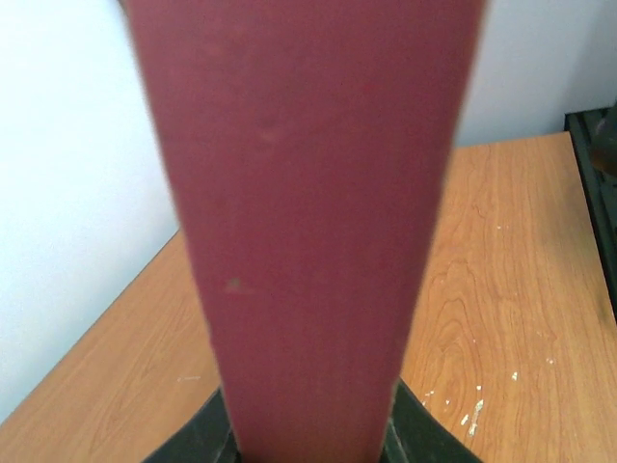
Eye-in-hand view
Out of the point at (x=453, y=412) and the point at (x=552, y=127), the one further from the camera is the point at (x=552, y=127).
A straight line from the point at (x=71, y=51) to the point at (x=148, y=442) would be 641 mm long.
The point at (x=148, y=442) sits 404 mm from the camera.
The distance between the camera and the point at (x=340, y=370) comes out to 57 mm.
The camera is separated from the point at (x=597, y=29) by 524 mm.
